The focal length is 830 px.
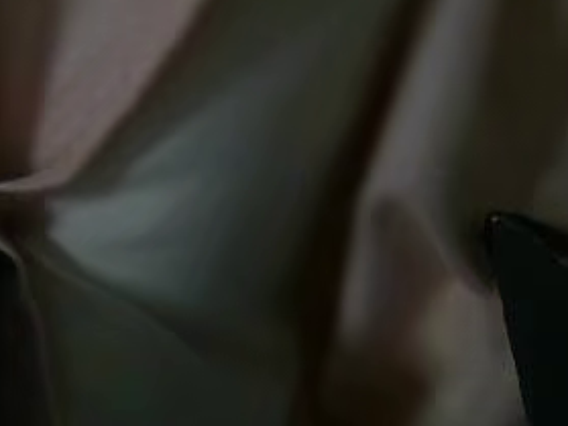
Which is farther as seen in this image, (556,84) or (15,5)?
(556,84)

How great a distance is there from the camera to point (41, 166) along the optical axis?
9.3 cm

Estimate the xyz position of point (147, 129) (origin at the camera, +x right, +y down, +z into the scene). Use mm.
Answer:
(-16, -10, 94)

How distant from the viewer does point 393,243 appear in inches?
4.55

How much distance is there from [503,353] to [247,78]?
0.172 feet

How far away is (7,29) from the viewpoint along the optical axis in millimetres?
86

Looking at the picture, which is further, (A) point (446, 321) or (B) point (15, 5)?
(A) point (446, 321)

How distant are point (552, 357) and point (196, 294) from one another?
0.140 feet

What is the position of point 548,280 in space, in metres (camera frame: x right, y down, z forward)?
(0.031, 0.008, 0.104)

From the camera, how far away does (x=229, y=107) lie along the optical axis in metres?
0.097

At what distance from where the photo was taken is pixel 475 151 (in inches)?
4.56

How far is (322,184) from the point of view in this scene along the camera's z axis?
0.358ft

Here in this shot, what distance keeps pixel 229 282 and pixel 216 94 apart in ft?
0.083

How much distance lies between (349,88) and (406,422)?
0.158 ft

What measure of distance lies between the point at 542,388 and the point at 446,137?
3.3cm

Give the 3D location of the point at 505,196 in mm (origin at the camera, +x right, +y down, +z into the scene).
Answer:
(31, -3, 121)

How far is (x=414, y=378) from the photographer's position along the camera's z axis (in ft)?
0.397

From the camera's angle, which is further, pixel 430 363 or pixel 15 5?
pixel 430 363

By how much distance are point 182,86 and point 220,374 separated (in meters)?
0.040

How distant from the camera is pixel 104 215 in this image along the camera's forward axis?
0.098 m

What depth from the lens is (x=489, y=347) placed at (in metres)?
0.118
